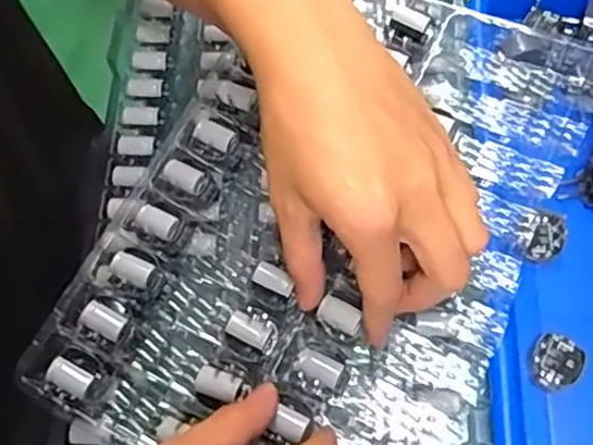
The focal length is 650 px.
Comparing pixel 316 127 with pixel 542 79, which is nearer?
pixel 316 127

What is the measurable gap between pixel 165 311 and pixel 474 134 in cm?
19.3

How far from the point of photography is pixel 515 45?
38.1 cm

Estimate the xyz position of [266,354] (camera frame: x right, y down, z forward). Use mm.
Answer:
(-15, 63, 318)

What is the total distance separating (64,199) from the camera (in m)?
0.382

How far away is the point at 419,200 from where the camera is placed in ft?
0.858

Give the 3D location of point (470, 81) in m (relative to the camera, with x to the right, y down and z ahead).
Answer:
(0.101, -0.082, 0.372)

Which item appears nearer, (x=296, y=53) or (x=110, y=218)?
(x=296, y=53)

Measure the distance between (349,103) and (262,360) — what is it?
0.134m

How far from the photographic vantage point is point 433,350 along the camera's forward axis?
12.79 inches

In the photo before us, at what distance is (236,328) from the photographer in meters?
0.319

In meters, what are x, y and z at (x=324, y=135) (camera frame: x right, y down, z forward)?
(0.011, -0.034, 0.255)

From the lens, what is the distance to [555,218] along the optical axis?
1.159 ft

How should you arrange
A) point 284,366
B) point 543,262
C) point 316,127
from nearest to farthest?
point 316,127 < point 284,366 < point 543,262

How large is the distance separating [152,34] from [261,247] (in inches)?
6.34

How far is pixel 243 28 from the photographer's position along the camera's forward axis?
268 millimetres

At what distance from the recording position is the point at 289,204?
0.278 meters

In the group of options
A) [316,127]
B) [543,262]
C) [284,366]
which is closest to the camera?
[316,127]

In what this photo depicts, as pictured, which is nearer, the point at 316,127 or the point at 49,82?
the point at 316,127

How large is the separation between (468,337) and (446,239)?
7.2 centimetres

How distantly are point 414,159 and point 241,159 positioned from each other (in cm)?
13.0

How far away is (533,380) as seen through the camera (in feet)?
1.109

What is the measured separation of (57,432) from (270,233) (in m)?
0.158
